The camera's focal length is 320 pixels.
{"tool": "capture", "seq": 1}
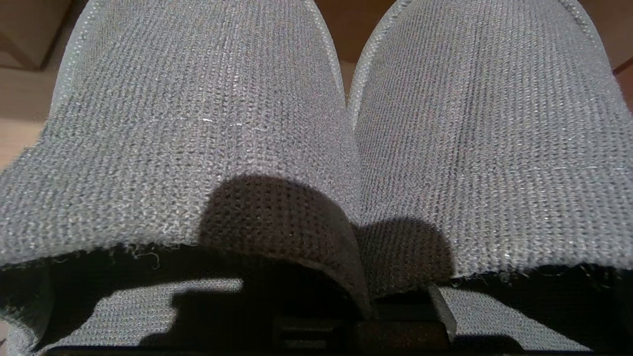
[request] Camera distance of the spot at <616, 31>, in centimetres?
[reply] About 59 cm
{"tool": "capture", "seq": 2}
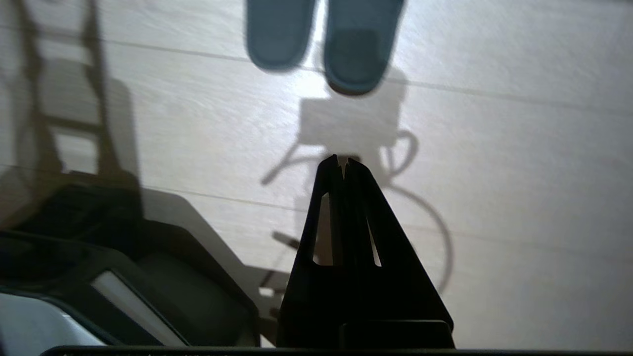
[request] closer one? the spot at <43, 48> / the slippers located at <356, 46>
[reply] The slippers located at <356, 46>
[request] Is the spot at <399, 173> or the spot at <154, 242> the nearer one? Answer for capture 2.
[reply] The spot at <399, 173>
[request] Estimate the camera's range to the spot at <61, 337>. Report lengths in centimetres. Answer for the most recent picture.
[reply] About 25 cm
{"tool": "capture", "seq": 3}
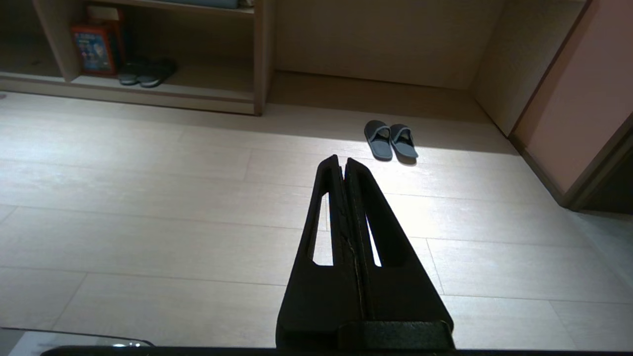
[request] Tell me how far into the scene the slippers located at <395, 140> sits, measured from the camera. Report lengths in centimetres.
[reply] About 135 cm
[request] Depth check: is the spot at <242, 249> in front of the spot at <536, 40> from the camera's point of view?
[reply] Yes
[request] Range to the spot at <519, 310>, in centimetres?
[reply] About 84 cm
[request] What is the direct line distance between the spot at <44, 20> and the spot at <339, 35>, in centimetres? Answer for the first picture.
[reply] About 68 cm
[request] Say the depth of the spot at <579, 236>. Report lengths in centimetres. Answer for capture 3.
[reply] About 107 cm
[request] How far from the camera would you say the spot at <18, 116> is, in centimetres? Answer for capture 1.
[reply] About 68 cm
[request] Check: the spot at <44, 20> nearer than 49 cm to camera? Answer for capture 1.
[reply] No
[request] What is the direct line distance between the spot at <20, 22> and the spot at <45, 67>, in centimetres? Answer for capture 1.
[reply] About 9 cm
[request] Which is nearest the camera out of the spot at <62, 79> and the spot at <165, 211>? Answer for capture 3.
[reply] The spot at <165, 211>
